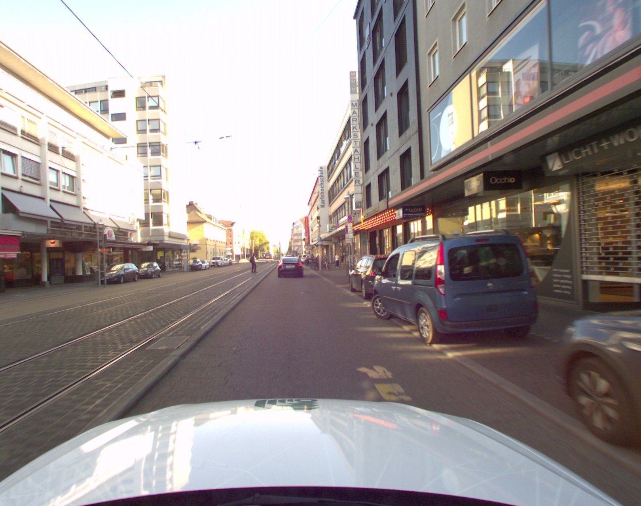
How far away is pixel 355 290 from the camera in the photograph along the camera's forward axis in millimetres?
15843

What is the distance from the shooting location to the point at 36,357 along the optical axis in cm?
558

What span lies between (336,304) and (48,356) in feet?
25.5

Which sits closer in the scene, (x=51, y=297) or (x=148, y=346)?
(x=148, y=346)

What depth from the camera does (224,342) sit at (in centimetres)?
670

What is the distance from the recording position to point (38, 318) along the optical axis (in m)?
9.71

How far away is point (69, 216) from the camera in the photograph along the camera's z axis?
86.4 feet

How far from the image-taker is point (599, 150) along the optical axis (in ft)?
25.1

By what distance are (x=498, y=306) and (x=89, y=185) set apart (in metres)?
34.5

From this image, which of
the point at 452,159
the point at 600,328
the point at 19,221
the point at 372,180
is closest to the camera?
the point at 600,328

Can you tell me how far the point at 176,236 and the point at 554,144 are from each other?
176 ft

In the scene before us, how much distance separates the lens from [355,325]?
8.39 meters

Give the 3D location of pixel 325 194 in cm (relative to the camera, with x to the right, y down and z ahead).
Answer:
(48, -852, 5727)

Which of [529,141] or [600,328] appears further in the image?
[529,141]

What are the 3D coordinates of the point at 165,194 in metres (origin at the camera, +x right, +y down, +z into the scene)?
(-22.11, -8.20, 52.44)

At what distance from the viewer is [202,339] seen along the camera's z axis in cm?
688

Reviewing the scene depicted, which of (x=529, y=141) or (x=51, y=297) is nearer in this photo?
(x=529, y=141)

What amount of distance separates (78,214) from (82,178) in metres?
3.83

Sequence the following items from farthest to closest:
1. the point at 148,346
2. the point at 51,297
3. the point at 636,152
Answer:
the point at 51,297
the point at 636,152
the point at 148,346

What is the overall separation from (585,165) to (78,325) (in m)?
11.5

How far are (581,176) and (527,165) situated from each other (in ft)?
3.92

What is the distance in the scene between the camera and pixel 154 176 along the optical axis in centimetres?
5083

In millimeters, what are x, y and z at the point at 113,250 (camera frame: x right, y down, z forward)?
(-19278, -212, 33718)
